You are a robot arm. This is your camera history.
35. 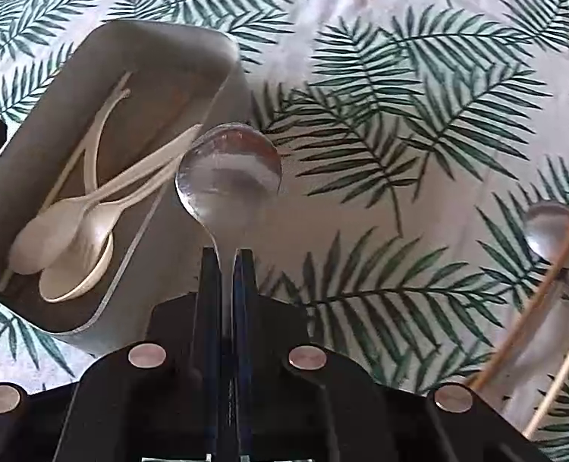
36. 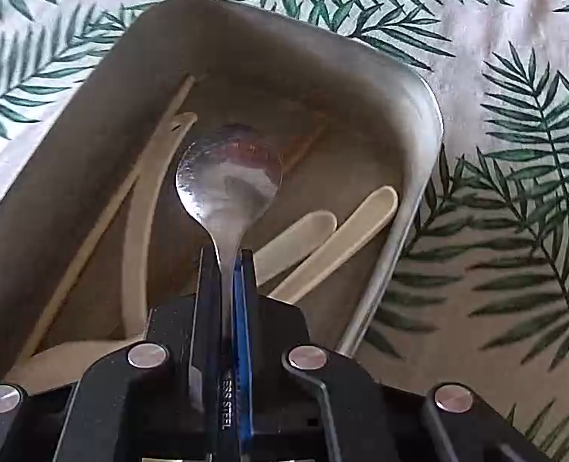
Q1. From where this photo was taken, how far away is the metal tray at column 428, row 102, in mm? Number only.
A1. 151

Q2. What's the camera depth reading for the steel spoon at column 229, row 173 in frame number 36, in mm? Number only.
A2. 133

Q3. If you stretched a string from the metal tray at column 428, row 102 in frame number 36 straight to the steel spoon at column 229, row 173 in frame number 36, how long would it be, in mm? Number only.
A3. 73

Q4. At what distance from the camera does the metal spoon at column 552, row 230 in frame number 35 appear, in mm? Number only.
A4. 257

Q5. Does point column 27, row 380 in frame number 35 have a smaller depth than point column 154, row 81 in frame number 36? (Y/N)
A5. N

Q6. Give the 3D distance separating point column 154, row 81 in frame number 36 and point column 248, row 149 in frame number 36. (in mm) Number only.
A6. 80

